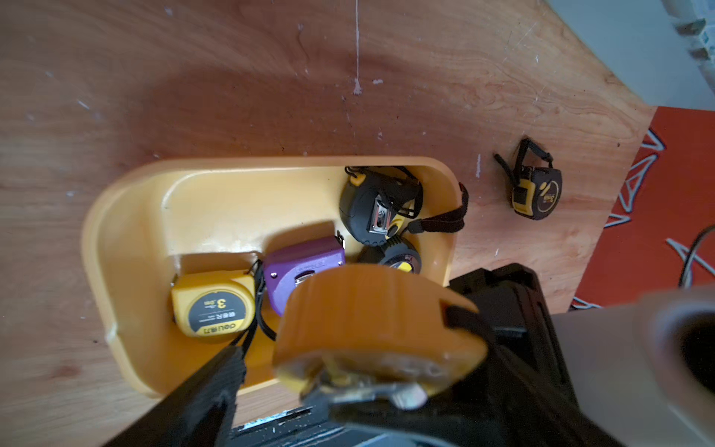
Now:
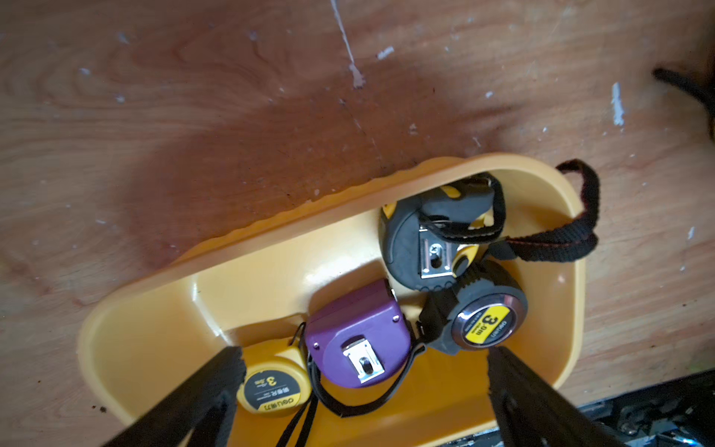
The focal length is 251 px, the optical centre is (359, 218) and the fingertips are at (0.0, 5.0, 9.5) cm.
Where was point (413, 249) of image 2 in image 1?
[368, 210]
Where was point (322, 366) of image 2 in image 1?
[273, 295]
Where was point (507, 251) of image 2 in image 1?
[418, 228]
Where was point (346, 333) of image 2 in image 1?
[303, 267]
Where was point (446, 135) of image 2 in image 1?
[397, 148]
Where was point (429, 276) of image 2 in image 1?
[373, 231]
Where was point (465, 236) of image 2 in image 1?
[399, 210]
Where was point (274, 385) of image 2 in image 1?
[222, 308]
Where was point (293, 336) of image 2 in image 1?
[248, 269]
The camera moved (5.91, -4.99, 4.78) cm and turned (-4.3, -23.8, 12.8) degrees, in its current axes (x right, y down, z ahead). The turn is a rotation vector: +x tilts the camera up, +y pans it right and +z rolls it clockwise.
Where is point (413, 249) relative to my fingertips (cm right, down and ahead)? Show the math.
In image 1: (368, 210)
Lens distortion: small
Corrected for the turn = (368, 210) rotated by (4.3, 23.8, -12.8) degrees = (475, 174)
Shift in y = 174 − 249 = -75 px
Pixels from centre = 174 − 218 = -44 px
Depth = (focal length × move down − pixels from centre × move ahead) ÷ shift = (251 × (-4.99) − (-44) × 4.78) ÷ (-75) = (-1252.49 − (-210.32)) ÷ (-75) = -1042.17 ÷ (-75) = 13.9 cm
Right of the camera = (x − centre x) × depth ÷ focal length = (413 − 359) × 13.9 ÷ 251 = 3.0 cm
Down from the camera = (y − centre y) × depth ÷ focal length = (249 − 218) × 13.9 ÷ 251 = 1.7 cm
From the fingertips = (right, down, depth) − fingertips = (3.0, 1.7, 13.9) − (0.0, 5.0, 9.5) = (3.0, -3.3, 4.4) cm
Between the fingers? no
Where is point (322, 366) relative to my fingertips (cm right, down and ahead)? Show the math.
In image 1: (273, 295)
Lens distortion: small
Corrected for the turn = (273, 295) rotated by (4.3, 23.8, -12.8) degrees = (396, 277)
Shift in y = 277 − 366 = -89 px
Pixels from centre = 277 − 218 = 59 px
Depth = (focal length × move down − pixels from centre × move ahead) ÷ shift = (251 × (-4.99) − 59 × 4.78) ÷ (-89) = (-1252.49 − 282.02) ÷ (-89) = -1534.51 ÷ (-89) = 17.2 cm
Right of the camera ≈ -2.5 cm
Down from the camera ≈ 9.5 cm
From the fingertips = (right, down, depth) − fingertips = (-2.5, 9.5, 17.2) − (0.0, 5.0, 9.5) = (-2.5, 4.5, 7.7) cm
Between the fingers? no
